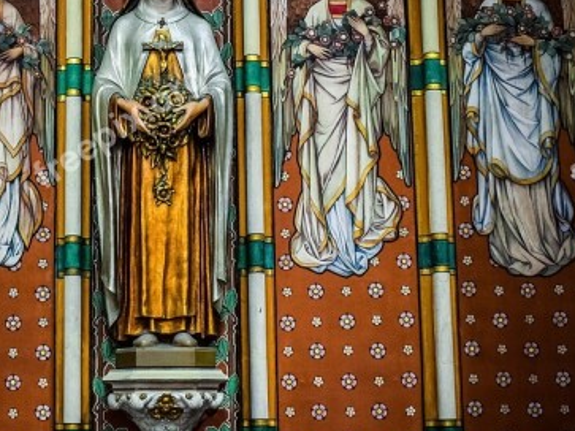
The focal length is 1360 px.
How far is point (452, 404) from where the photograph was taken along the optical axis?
8700 millimetres

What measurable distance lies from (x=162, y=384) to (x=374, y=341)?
1.43m

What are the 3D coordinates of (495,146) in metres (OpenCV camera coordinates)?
(1.36, -0.45, 9.10)

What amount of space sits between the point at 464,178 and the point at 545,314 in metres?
1.01

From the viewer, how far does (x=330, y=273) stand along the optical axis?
8.86 meters

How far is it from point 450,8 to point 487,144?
961mm

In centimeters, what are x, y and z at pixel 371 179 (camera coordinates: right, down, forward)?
(55, -23, 900)

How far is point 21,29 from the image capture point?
29.5 ft

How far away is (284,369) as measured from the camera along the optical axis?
8.73m

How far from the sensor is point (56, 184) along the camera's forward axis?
8804 millimetres

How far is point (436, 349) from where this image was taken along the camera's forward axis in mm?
8779

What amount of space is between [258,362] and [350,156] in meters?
1.49

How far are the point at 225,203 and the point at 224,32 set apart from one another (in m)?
1.21

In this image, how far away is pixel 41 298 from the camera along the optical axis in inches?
342

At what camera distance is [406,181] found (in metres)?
9.02

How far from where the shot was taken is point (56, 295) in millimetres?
8672

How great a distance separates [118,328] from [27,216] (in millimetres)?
985

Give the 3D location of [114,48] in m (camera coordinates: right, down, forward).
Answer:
(-1.11, -1.08, 8.73)
